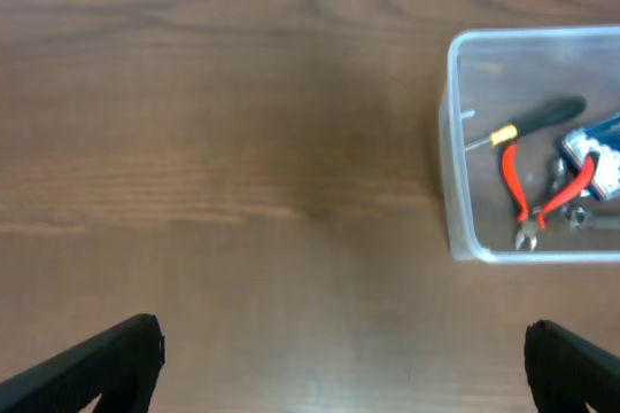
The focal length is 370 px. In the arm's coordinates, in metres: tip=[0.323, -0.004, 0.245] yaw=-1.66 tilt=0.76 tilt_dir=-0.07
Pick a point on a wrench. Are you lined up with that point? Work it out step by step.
Wrench: at (583, 219)
Going straight down, the gripper lands at: (347, 327)
Error right in the picture ≈ 0.224 m
Error up in the picture ≈ 0.098 m
Picture right, in the arm's axes = (cos(yaw), sin(yaw)) = (cos(-1.66), sin(-1.66)) = (-0.089, -0.996)
Picture up, in the arm's axes = (-sin(yaw), cos(yaw)) = (0.996, -0.089)
Move = error right · picture right + error up · picture up = 0.224 · (-0.089, -0.996) + 0.098 · (0.996, -0.089) = (0.078, -0.232) m
Goal = tip + move = (0.323, -0.004) + (0.078, -0.232) = (0.401, -0.236) m
Distance to move = √(0.078² + (-0.232)²) = 0.245 m
Lined up (within 0.02 m)? 0.245 ≥ 0.02, so no
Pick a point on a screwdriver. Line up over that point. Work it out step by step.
Screwdriver: at (563, 109)
Going straight down, the gripper lands at: (347, 327)
Error right in the picture ≈ 0.212 m
Error up in the picture ≈ 0.207 m
Picture right, in the arm's axes = (cos(yaw), sin(yaw)) = (cos(-1.66), sin(-1.66)) = (-0.089, -0.996)
Picture up, in the arm's axes = (-sin(yaw), cos(yaw)) = (0.996, -0.089)
Move = error right · picture right + error up · picture up = 0.212 · (-0.089, -0.996) + 0.207 · (0.996, -0.089) = (0.187, -0.230) m
Goal = tip + move = (0.323, -0.004) + (0.187, -0.230) = (0.510, -0.234) m
Distance to move = √(0.187² + (-0.230)²) = 0.296 m
Lined up already (within 0.02 m)? 0.296 ≥ 0.02, so no
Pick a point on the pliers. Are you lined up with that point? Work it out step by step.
Pliers: at (532, 224)
Going straight down, the gripper lands at: (347, 327)
Error right in the picture ≈ 0.175 m
Error up in the picture ≈ 0.095 m
Picture right, in the arm's axes = (cos(yaw), sin(yaw)) = (cos(-1.66), sin(-1.66)) = (-0.089, -0.996)
Picture up, in the arm's axes = (-sin(yaw), cos(yaw)) = (0.996, -0.089)
Move = error right · picture right + error up · picture up = 0.175 · (-0.089, -0.996) + 0.095 · (0.996, -0.089) = (0.079, -0.183) m
Goal = tip + move = (0.323, -0.004) + (0.079, -0.183) = (0.402, -0.187) m
Distance to move = √(0.079² + (-0.183)²) = 0.199 m
Lined up (within 0.02 m)? 0.199 ≥ 0.02, so no
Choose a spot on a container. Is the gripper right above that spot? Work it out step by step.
Container: at (619, 64)
Going straight down, the gripper lands at: (347, 327)
Error right in the picture ≈ 0.239 m
Error up in the picture ≈ 0.222 m
Picture right, in the arm's axes = (cos(yaw), sin(yaw)) = (cos(-1.66), sin(-1.66)) = (-0.089, -0.996)
Picture up, in the arm's axes = (-sin(yaw), cos(yaw)) = (0.996, -0.089)
Move = error right · picture right + error up · picture up = 0.239 · (-0.089, -0.996) + 0.222 · (0.996, -0.089) = (0.200, -0.258) m
Goal = tip + move = (0.323, -0.004) + (0.200, -0.258) = (0.523, -0.262) m
Distance to move = √(0.200² + (-0.258)²) = 0.326 m
Lined up (within 0.02 m)? 0.326 ≥ 0.02, so no
